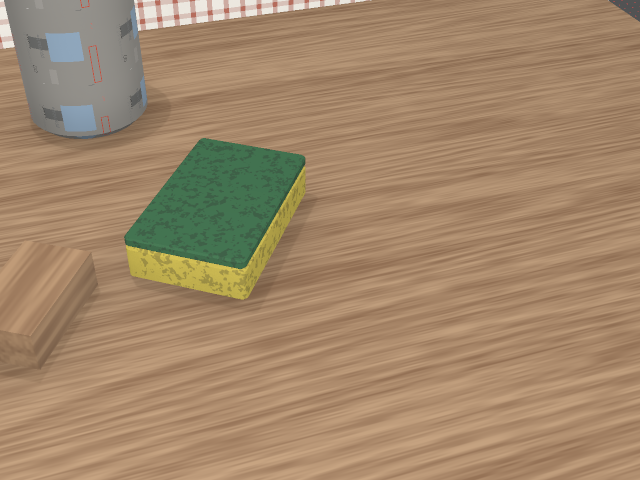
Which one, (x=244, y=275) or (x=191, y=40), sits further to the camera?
(x=191, y=40)

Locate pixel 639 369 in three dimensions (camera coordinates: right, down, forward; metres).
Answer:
(0.165, 0.067, 0.443)

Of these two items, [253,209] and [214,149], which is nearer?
[253,209]

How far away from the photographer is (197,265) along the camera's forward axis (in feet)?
1.553

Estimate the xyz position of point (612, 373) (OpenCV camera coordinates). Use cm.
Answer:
(15.1, 6.9, 44.1)

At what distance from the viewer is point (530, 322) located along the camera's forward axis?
1.541 feet

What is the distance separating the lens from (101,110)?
598mm

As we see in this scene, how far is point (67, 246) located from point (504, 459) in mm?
285

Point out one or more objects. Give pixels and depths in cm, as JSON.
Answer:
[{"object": "sponge", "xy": [217, 218], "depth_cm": 49.3}]

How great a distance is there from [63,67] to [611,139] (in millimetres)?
387

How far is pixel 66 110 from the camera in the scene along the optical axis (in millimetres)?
593

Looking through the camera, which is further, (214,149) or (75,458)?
(214,149)

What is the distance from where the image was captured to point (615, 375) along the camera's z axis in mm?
440

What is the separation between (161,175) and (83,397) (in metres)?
0.196

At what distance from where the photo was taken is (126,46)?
589 millimetres

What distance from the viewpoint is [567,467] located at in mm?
395

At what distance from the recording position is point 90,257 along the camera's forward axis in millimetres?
476

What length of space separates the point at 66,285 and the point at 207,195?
101 millimetres
